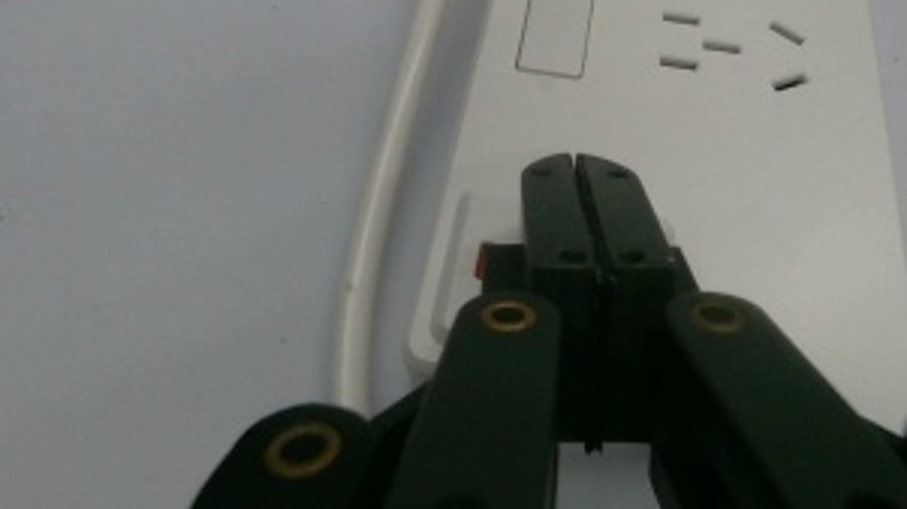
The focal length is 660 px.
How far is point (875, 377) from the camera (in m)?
0.093
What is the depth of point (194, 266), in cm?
13.8
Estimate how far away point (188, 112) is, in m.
0.157
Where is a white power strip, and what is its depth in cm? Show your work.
Pixel: (676, 46)
Edge pixels: (478, 74), (885, 123)
Span in the image = √((885 - 478)² + (123 - 74)²) = 410 px
True span ≈ 8.4 cm
Distance from the camera = focal length × true span / span in the image = 660 × 8.4 / 410 = 13.5 cm
